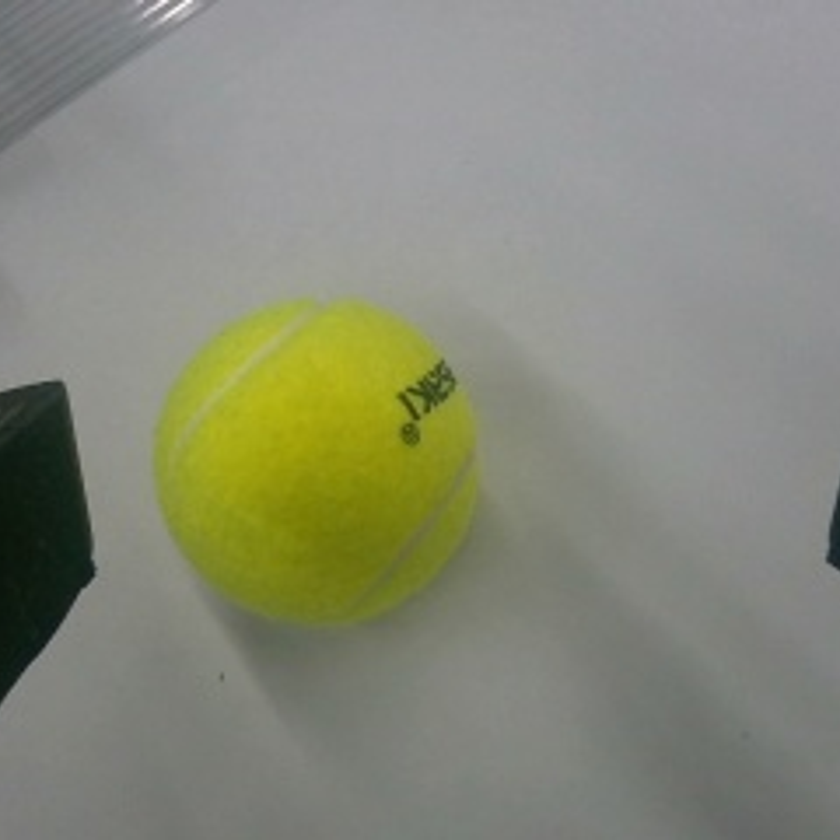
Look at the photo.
From the image, the width of the yellow-green tennis ball located at (316, 446) is estimated at 60 millimeters.
